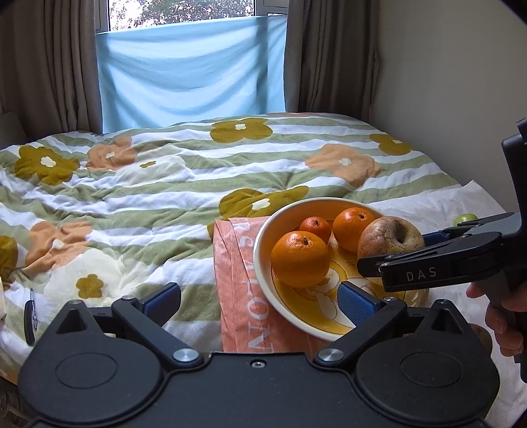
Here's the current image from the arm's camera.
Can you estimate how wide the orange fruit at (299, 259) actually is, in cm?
5.8
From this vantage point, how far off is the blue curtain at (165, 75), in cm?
112.6
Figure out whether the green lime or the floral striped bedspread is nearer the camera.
green lime
